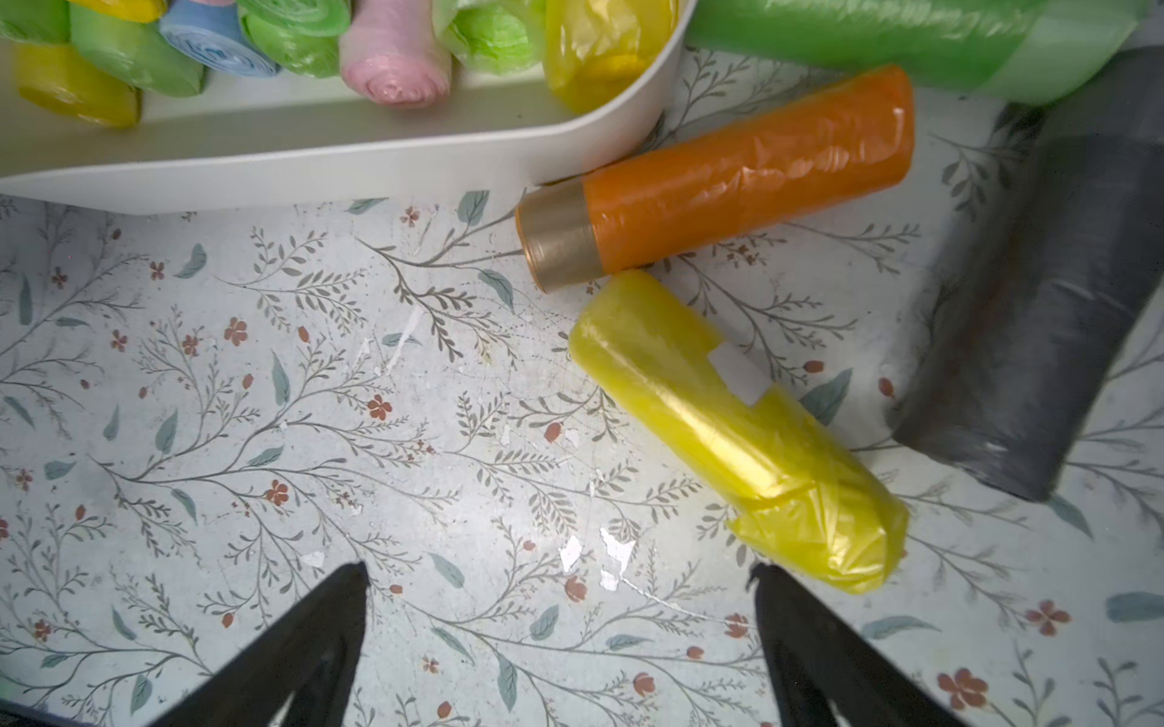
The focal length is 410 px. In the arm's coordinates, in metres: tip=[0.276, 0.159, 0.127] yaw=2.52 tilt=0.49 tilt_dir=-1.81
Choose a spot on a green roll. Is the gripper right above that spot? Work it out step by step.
Green roll: at (1024, 51)
Where the gripper would land: (609, 459)
Offset right in the picture ~ 0.146 m
Offset up in the picture ~ 0.151 m
Picture right, in the arm's axes = (cos(yaw), sin(yaw)) = (cos(2.52), sin(2.52)) = (-0.813, 0.582)
Picture up, in the arm's axes = (-sin(yaw), cos(yaw)) = (-0.582, -0.813)
Move = offset right * picture right + offset up * picture up = 0.146 * (-0.813, 0.582) + 0.151 * (-0.582, -0.813) = (-0.207, -0.038) m
New position = tip + move = (0.276, 0.159) + (-0.207, -0.038) = (0.069, 0.121) m
Distance to move = sqrt((-0.207)**2 + (-0.038)**2) = 0.210 m
Lined up (within 0.02 m)? 0.210 >= 0.02, so no
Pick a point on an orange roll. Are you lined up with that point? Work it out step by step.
Orange roll: at (790, 162)
Where the gripper would land: (609, 459)
Offset right in the picture ~ 0.068 m
Offset up in the picture ~ 0.118 m
Picture right, in the arm's axes = (cos(yaw), sin(yaw)) = (cos(2.52), sin(2.52)) = (-0.813, 0.582)
Picture up, in the arm's axes = (-sin(yaw), cos(yaw)) = (-0.582, -0.813)
Move = offset right * picture right + offset up * picture up = 0.068 * (-0.813, 0.582) + 0.118 * (-0.582, -0.813) = (-0.124, -0.056) m
New position = tip + move = (0.276, 0.159) + (-0.124, -0.056) = (0.152, 0.103) m
Distance to move = sqrt((-0.124)**2 + (-0.056)**2) = 0.136 m
Lined up (within 0.02 m)? 0.136 >= 0.02, so no
